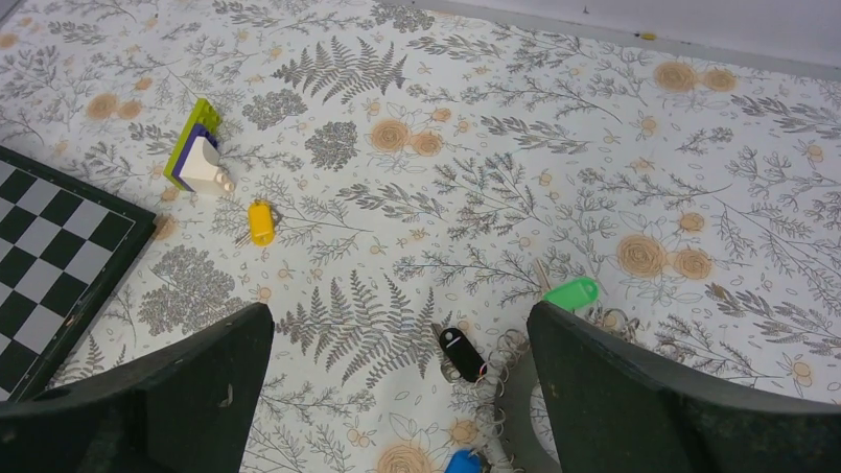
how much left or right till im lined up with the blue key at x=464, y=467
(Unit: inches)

Right by 1.8 in.

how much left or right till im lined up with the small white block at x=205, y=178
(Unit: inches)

Left by 7.5 in.

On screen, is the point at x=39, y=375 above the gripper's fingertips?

No.

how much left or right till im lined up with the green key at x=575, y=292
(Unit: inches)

Right by 5.7 in.

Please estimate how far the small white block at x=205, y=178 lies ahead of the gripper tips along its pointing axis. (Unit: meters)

0.255 m.

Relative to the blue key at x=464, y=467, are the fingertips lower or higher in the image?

Higher.

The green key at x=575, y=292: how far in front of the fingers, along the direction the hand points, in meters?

0.136 m.

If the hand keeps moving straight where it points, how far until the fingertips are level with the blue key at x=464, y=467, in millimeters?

12 mm.

